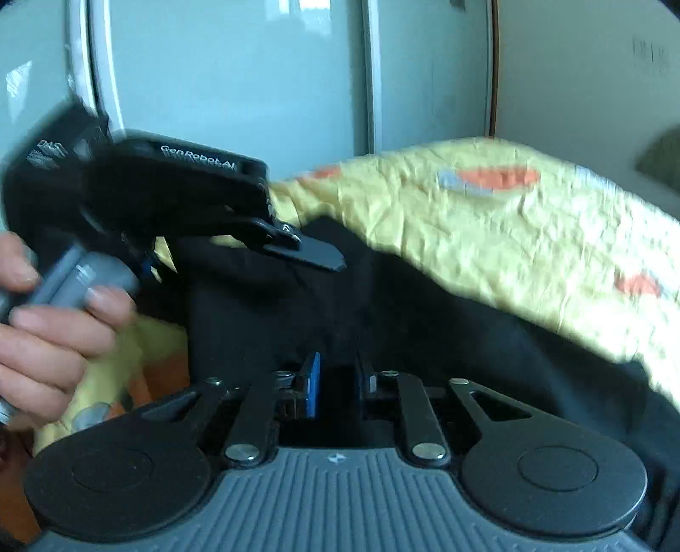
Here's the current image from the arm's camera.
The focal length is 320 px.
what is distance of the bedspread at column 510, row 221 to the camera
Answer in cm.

32.0 cm

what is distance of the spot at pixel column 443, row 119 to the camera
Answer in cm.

111.7 cm

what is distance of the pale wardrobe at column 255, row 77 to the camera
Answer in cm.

68.8 cm

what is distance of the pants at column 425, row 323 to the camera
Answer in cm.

18.3 cm

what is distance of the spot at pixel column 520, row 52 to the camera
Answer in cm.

96.5 cm

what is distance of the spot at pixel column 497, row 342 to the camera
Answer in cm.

16.1 cm

